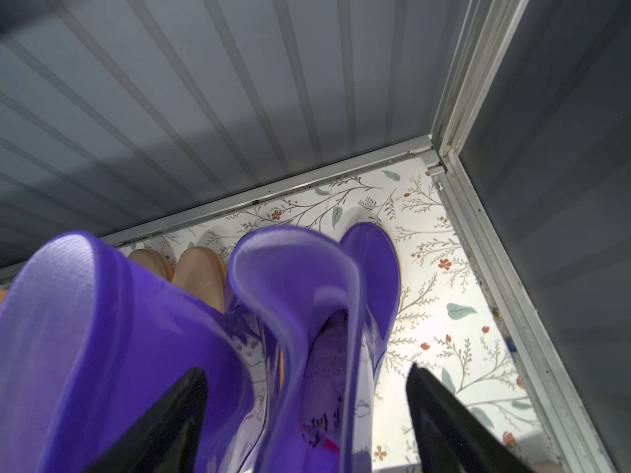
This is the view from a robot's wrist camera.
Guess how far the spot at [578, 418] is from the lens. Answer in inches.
It's about 11.8 inches away.
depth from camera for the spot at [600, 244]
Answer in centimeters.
Close to 23.3 centimeters.
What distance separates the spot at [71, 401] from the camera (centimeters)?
I'd estimate 9.1 centimeters.
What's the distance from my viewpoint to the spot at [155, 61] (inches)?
Somewhere near 9.8 inches.
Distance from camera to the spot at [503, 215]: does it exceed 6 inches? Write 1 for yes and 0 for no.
1
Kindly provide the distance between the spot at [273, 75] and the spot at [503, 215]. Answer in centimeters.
I get 33.7 centimeters.
